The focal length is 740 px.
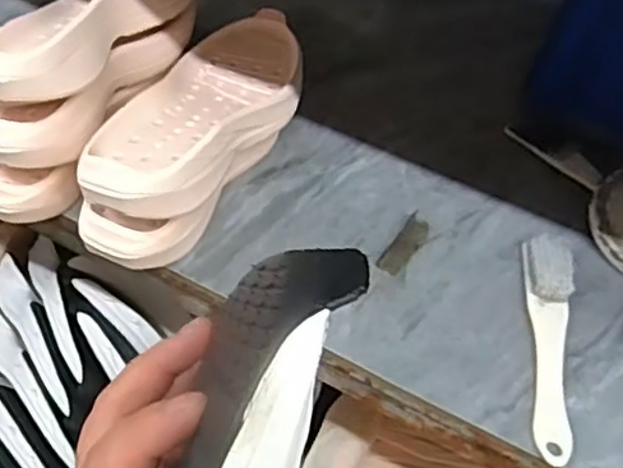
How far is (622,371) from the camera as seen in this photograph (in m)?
0.534

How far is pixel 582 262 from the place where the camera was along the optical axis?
22.91 inches

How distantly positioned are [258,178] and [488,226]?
180 mm

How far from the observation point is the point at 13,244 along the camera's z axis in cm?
98.2

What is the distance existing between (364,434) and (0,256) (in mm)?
529

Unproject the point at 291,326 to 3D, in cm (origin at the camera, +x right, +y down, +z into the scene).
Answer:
(-0.5, 2.3, 18.5)

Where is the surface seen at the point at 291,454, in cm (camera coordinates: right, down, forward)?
(-0.5, 5.2, 18.2)

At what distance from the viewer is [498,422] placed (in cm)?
49.8

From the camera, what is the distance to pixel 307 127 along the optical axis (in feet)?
2.057

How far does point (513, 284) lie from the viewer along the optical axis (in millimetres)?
562

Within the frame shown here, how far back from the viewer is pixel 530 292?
1.799 ft

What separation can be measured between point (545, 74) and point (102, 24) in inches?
14.06

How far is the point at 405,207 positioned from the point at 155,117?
20.6 cm

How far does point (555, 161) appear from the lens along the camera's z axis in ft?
2.085

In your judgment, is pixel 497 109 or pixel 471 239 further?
pixel 497 109

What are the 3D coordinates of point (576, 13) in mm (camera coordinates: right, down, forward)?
(200, -170, 591)

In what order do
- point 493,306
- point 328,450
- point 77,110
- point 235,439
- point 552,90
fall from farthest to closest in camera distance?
point 328,450 → point 552,90 → point 493,306 → point 77,110 → point 235,439

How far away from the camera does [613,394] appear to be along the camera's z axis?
524mm

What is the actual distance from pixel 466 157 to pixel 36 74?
359 mm

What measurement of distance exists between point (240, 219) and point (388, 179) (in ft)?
0.425

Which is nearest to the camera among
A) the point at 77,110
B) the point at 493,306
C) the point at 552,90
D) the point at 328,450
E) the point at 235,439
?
the point at 235,439

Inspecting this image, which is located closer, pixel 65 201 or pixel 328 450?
pixel 65 201

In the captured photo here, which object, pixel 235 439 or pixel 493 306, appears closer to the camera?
pixel 235 439
